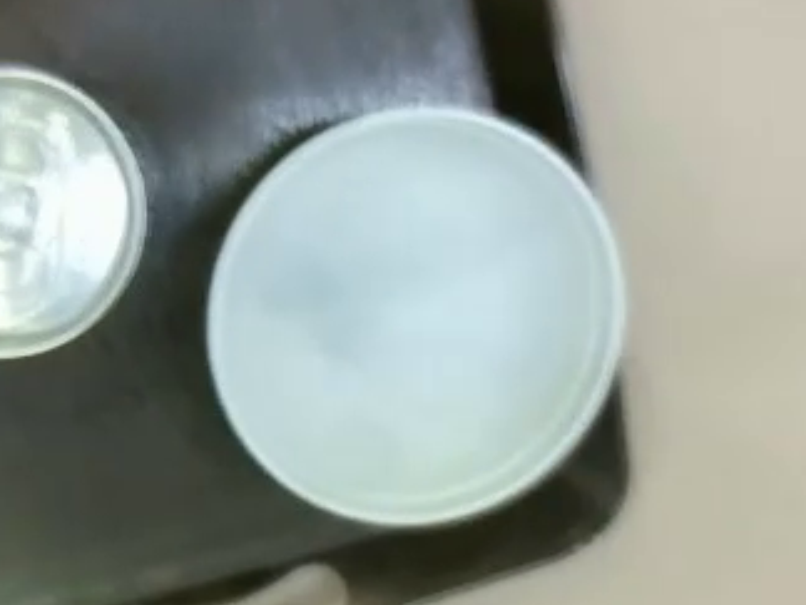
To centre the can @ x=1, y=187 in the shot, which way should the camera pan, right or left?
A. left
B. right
A
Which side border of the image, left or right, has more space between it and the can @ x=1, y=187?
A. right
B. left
A
